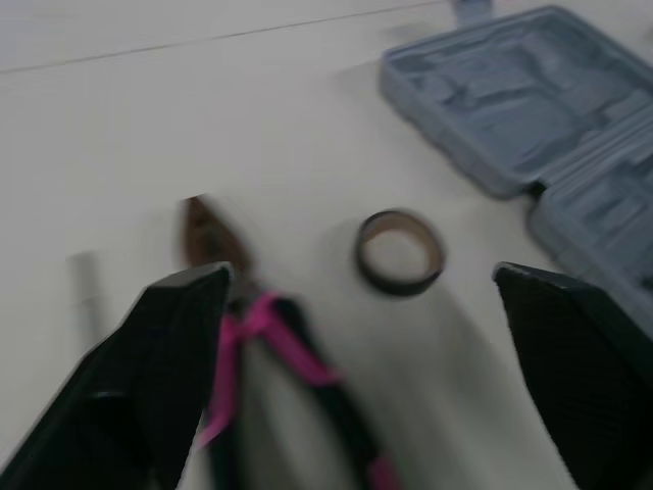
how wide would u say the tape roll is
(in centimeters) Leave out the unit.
4.3
